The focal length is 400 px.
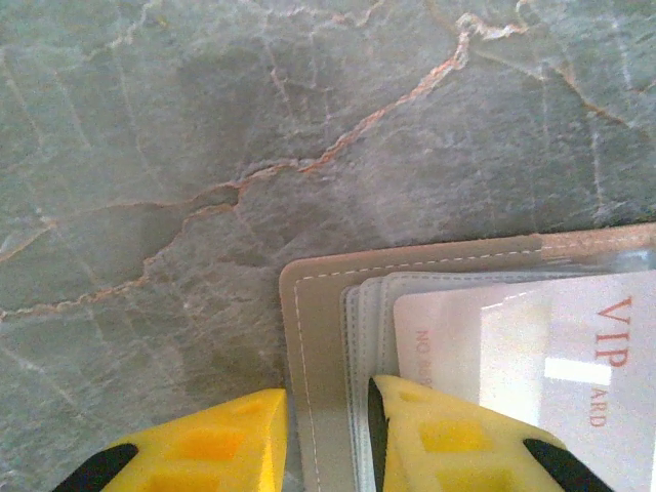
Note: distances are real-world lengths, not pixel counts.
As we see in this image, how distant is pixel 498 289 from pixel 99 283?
0.08 metres

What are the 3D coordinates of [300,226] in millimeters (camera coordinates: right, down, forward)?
(-5, -4, 85)

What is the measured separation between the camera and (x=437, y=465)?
0.06 metres

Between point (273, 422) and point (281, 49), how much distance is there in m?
0.07

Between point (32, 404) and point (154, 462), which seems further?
point (32, 404)

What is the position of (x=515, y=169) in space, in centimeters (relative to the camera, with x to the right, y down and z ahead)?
(4.2, -1.7, 8.8)

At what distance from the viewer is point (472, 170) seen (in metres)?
0.09

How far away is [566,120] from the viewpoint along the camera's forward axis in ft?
0.28

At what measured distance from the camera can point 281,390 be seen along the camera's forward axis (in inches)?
3.37

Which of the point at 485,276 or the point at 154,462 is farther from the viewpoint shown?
the point at 485,276

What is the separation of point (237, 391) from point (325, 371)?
0.071 feet

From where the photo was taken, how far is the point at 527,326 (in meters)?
0.08

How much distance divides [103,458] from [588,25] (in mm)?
118

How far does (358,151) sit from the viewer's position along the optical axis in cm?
8.2

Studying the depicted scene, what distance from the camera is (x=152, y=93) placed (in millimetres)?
73

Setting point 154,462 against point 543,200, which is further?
point 543,200

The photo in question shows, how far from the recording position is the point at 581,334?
0.271 ft

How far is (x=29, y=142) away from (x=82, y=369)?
0.05 meters

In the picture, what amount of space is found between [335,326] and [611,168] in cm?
7.3

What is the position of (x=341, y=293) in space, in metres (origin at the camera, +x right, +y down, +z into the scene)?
(0.004, 0.010, 0.090)

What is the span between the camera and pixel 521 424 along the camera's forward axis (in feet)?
0.22
